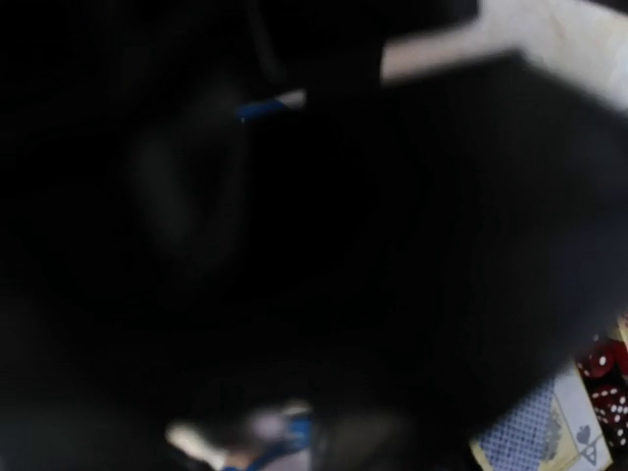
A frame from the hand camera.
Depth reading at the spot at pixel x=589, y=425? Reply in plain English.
From where the picture was taken, the spot at pixel x=589, y=425 is about 21.7 cm away.
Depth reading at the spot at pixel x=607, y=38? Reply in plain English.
From where the picture was taken, the spot at pixel x=607, y=38 is about 24.4 cm away.
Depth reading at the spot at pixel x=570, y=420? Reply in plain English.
From where the picture was taken, the spot at pixel x=570, y=420 is about 21.3 cm away.
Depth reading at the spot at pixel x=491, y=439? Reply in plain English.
From where the picture was taken, the spot at pixel x=491, y=439 is about 20.3 cm away.
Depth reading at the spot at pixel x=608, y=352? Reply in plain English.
From where the picture was taken, the spot at pixel x=608, y=352 is about 21.9 cm away.
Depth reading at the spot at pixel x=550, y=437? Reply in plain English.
From where the picture was taken, the spot at pixel x=550, y=437 is about 21.1 cm away.
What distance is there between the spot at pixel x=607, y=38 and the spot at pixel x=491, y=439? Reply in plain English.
The actual distance between the spot at pixel x=607, y=38 and the spot at pixel x=491, y=439 is close to 22.1 cm.
